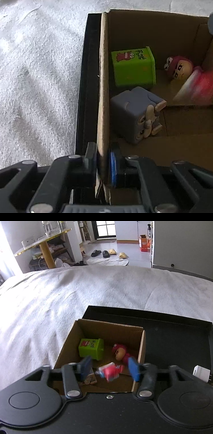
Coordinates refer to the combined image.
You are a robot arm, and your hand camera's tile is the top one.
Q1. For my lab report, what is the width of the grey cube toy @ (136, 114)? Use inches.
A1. approx. 2.2 in

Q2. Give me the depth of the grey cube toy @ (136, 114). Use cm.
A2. approx. 18.9 cm

